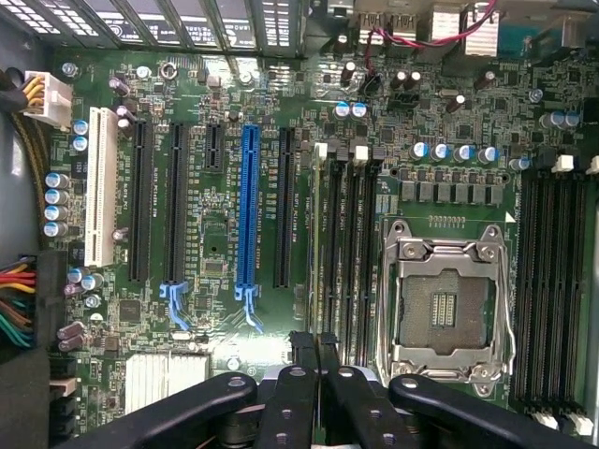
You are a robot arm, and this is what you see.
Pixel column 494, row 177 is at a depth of 0.22 m.
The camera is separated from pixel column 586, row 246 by 0.22 m.
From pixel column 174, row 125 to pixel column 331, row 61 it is 0.10 m.
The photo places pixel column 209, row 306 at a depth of 0.21 m.
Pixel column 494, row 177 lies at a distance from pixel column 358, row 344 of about 0.13 m.
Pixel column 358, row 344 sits 0.22 m from the camera.
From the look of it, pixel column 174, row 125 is 0.20 m from the camera.
